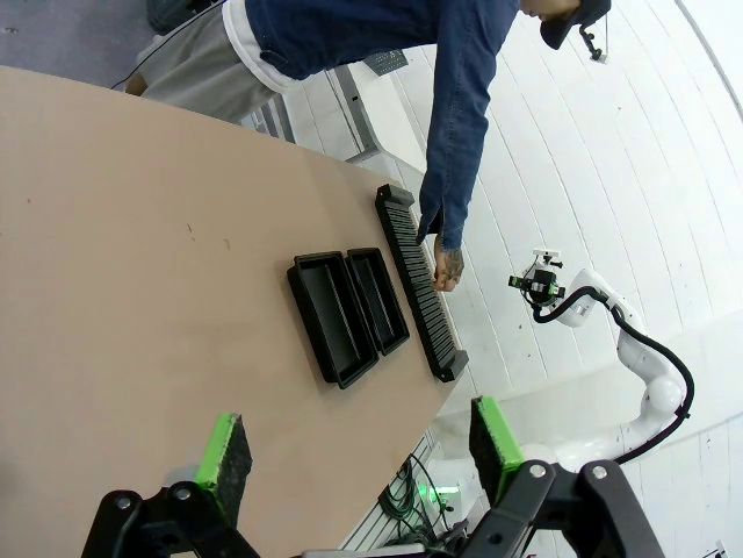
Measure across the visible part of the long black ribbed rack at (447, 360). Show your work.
True size ~ 47.9 cm
Opposite edges: (388, 185), (454, 378)
Apparent size = sqrt((454 - 388)**2 + (378 - 185)**2) = 204 px
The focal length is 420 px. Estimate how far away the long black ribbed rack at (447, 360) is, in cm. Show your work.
Distance = focal length * true size / apparent size = 420 * 47.9 / 204 = 98.6 cm
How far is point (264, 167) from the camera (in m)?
0.594
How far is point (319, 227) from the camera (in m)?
0.692
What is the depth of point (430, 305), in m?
1.023
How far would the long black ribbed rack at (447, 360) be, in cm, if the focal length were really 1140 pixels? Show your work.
Distance = focal length * true size / apparent size = 1140 * 47.9 / 204 = 267.7 cm
